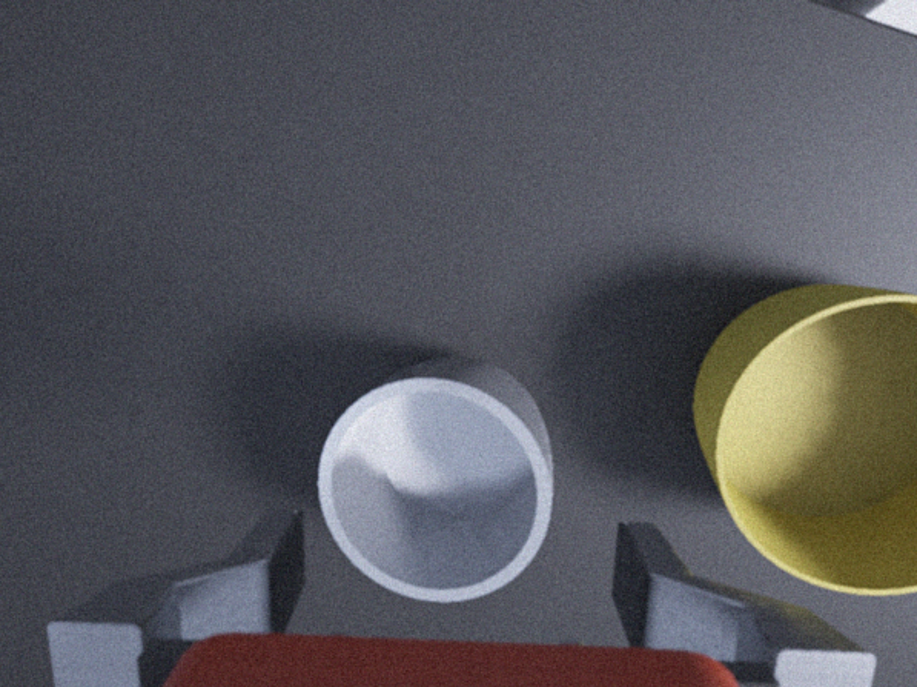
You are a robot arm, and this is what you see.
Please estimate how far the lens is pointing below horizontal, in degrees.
76°.

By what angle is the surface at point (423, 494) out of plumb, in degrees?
90°.

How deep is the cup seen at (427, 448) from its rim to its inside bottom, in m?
0.054 meters.

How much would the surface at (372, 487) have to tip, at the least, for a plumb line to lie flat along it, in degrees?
5°.

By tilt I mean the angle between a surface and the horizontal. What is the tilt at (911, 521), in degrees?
88°.

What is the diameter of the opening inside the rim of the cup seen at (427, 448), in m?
0.077 meters.

